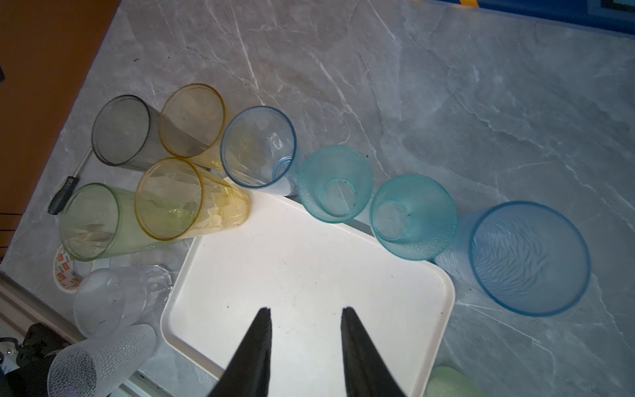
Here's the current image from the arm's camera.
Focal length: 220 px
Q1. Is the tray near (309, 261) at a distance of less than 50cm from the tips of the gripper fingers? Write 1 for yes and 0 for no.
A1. 1

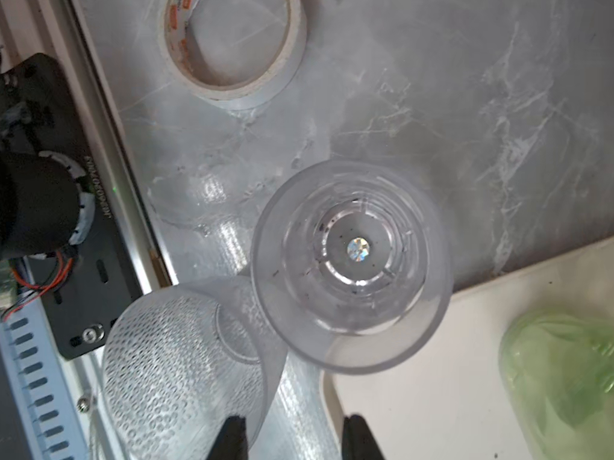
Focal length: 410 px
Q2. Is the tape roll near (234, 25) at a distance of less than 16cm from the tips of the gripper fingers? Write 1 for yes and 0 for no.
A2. 0

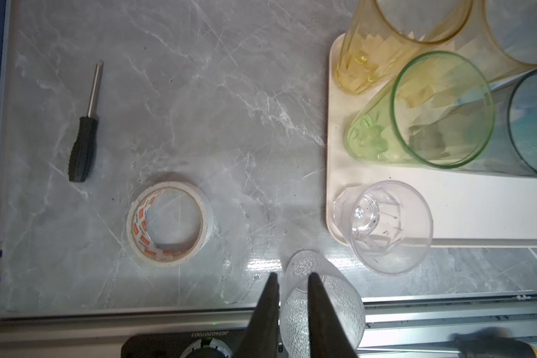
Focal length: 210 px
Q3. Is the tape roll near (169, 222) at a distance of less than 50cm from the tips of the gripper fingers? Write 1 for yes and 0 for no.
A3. 1

